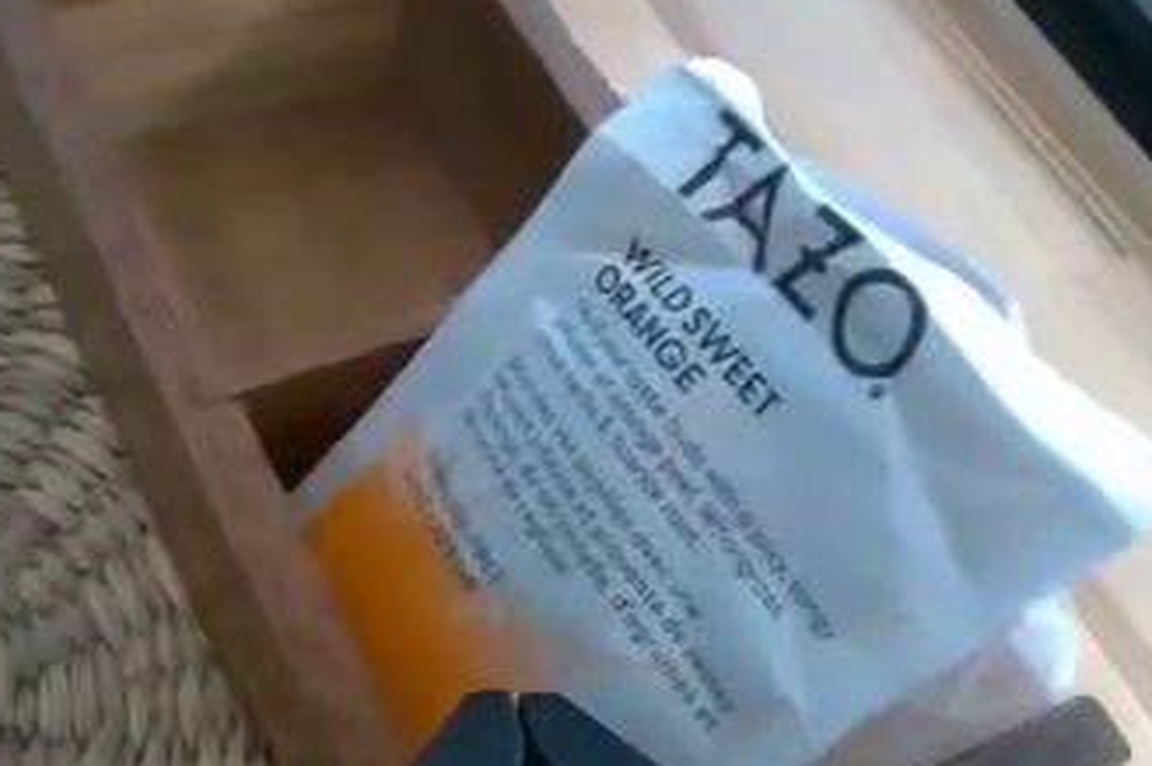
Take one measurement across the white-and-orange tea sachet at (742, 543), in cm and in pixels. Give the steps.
Physical size ≈ 6.9 cm
Endpoints: (457, 305), (978, 740)
Size in the image = √((978 − 457)² + (740 − 305)²) = 679 px
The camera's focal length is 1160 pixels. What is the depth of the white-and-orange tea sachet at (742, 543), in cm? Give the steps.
Distance = focal length × physical size ÷ size in the image = 1160 × 6.9 ÷ 679 = 11.8 cm
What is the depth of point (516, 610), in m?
0.117
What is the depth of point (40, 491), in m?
0.173
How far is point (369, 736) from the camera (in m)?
0.119
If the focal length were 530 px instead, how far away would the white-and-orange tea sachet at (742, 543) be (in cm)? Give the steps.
Distance = focal length × physical size ÷ size in the image = 530 × 6.9 ÷ 679 = 5.4 cm
